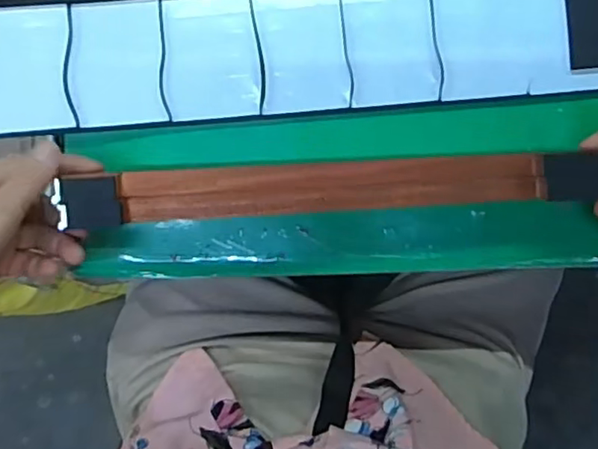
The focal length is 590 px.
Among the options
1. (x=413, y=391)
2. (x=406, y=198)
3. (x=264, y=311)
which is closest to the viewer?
(x=406, y=198)

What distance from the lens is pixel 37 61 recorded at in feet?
1.370

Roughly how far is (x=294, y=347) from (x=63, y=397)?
77.3cm

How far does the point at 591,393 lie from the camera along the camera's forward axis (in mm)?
1127

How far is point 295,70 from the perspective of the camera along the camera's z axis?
1.375ft

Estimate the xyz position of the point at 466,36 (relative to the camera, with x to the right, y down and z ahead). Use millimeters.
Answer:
(121, -136, 420)

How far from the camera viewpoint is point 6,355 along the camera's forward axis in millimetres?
1103

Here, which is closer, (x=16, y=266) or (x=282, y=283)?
(x=16, y=266)

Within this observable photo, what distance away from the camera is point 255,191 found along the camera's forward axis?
37.1 centimetres

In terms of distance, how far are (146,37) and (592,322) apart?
1015 millimetres

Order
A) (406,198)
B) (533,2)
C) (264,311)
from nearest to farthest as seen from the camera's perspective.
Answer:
(406,198) → (533,2) → (264,311)

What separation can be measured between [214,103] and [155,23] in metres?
0.071

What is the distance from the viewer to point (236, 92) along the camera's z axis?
1.380 ft

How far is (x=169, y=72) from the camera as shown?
421 millimetres

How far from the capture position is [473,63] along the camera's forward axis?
420 millimetres

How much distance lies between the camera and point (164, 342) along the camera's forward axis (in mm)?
541

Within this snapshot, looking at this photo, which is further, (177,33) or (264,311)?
(264,311)

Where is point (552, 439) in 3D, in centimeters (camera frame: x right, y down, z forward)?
(48.2, 40.7, 114.2)

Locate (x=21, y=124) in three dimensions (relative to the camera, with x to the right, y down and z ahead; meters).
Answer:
(-0.193, -0.070, 0.415)

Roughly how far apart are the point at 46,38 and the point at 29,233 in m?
0.142

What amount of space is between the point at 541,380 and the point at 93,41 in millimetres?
1021

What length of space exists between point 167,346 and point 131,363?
43mm

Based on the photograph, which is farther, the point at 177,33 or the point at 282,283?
the point at 282,283
